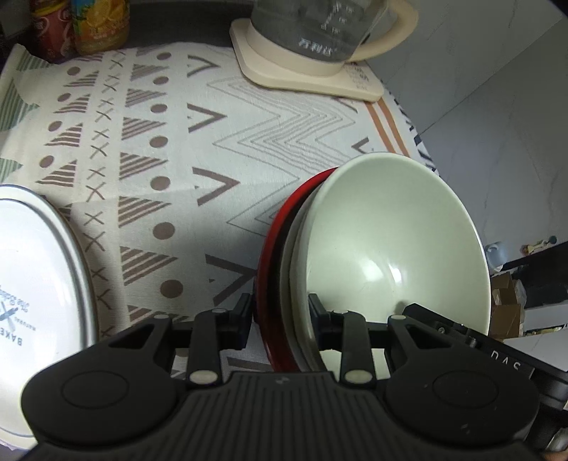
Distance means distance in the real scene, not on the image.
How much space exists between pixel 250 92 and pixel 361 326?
10.86 inches

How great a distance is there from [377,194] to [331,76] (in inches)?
8.96

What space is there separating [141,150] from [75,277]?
0.133m

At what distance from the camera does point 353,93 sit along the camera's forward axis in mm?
316

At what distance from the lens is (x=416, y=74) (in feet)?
1.770

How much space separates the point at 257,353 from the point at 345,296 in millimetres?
82

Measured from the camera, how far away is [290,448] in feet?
0.119

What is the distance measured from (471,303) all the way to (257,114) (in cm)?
26.8

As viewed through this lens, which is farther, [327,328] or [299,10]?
[299,10]

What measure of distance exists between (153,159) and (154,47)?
181 millimetres

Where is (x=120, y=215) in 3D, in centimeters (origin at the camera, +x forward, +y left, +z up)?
(18.5, 13.0, 1.7)

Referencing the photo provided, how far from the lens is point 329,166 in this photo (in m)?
0.273

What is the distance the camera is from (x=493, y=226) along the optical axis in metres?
0.687

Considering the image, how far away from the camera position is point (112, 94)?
0.695 ft

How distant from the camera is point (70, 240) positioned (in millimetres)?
130

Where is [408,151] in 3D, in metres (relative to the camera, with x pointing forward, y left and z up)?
(0.345, -0.187, 0.124)

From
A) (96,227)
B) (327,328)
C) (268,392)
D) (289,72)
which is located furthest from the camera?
(289,72)

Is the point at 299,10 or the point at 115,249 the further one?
the point at 299,10

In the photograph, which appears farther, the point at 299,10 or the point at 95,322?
the point at 299,10

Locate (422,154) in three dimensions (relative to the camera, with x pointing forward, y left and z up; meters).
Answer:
(0.360, -0.224, 0.129)

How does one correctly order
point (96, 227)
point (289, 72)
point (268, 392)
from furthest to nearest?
point (289, 72) > point (96, 227) > point (268, 392)

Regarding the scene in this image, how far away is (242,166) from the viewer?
238 mm

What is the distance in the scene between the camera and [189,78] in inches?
9.71
